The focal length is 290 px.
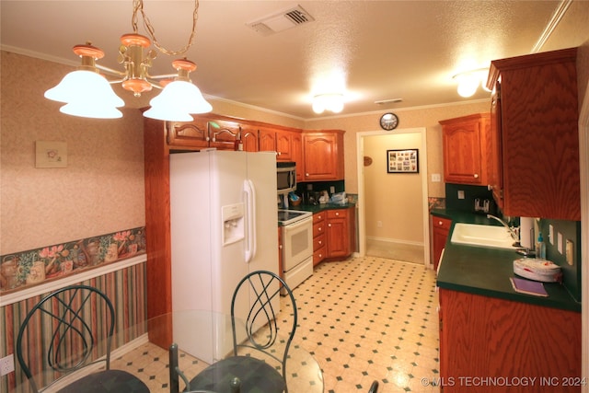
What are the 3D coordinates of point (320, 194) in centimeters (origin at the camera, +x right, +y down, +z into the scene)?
(46, -3, 504)

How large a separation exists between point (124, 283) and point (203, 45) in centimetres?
206

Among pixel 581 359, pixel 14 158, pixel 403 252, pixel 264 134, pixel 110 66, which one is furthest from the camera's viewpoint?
pixel 403 252

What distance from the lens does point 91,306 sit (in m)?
2.28

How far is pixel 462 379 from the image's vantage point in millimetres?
1671

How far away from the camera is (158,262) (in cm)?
257

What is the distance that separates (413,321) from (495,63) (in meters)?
2.33

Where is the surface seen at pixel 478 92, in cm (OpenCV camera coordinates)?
(224, -127, 353)

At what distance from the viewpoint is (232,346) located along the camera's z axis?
196cm

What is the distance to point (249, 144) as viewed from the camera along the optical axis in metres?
3.43

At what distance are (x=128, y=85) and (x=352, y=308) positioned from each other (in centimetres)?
291

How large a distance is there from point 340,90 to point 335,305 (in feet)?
7.86

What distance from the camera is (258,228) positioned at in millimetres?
2773

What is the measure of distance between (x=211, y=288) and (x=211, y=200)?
716mm

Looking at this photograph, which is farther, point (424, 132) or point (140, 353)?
point (424, 132)

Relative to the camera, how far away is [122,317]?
8.26 feet

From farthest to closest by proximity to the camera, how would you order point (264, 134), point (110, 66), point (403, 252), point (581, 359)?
point (403, 252)
point (264, 134)
point (110, 66)
point (581, 359)

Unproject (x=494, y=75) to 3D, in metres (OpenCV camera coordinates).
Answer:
(1.16, -0.70, 1.67)

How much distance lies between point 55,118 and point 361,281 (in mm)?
3582

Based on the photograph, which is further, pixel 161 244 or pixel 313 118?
pixel 313 118

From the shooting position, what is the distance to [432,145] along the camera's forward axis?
4.21 m

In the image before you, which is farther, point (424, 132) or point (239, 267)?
point (424, 132)

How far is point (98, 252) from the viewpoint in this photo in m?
2.34
